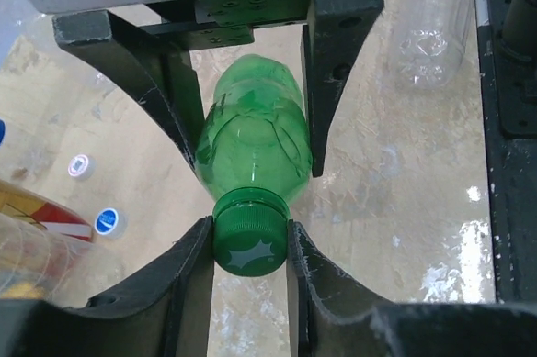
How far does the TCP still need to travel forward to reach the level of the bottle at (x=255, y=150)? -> 33 mm.
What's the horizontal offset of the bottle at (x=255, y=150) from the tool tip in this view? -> 2 mm right.
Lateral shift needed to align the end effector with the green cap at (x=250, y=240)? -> 1 mm right.
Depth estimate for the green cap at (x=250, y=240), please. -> 131 mm.
